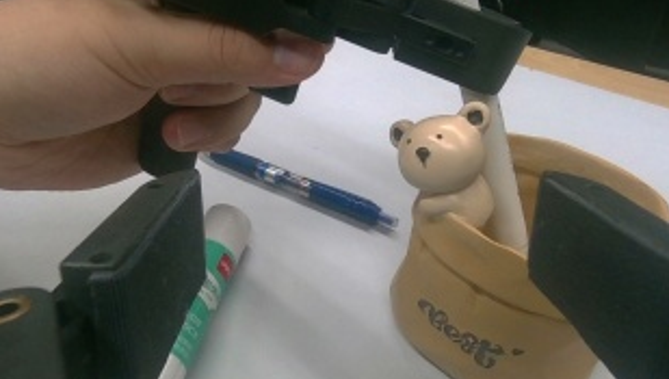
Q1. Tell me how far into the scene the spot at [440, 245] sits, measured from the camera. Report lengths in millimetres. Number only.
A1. 157

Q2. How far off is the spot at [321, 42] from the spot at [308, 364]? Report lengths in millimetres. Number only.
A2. 131

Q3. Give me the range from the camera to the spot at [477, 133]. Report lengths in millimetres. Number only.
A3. 144

